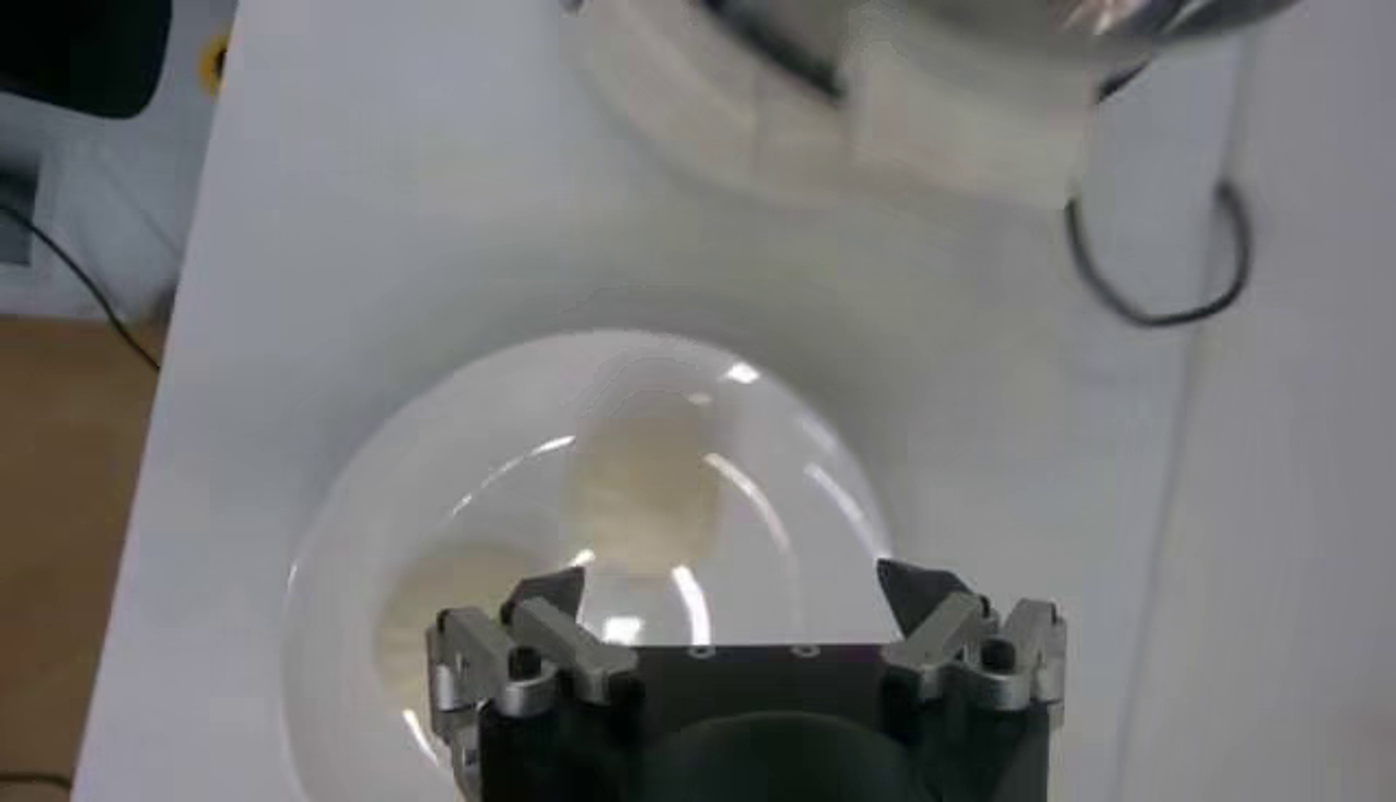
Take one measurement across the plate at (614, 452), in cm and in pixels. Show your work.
Real size ≈ 29.1 cm
Edge pixels: (282, 646), (839, 442)
Size in pixels = √((839 - 282)² + (646 - 442)²) = 593 px
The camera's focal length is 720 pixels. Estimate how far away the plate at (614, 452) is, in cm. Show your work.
Distance = focal length × real size / size in pixels = 720 × 29.1 / 593 = 35.3 cm
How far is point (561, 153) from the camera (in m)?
0.373
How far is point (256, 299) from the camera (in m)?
0.337
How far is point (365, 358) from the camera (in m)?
0.350
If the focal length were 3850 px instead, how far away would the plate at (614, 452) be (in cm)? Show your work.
Distance = focal length × real size / size in pixels = 3850 × 29.1 / 593 = 188.9 cm
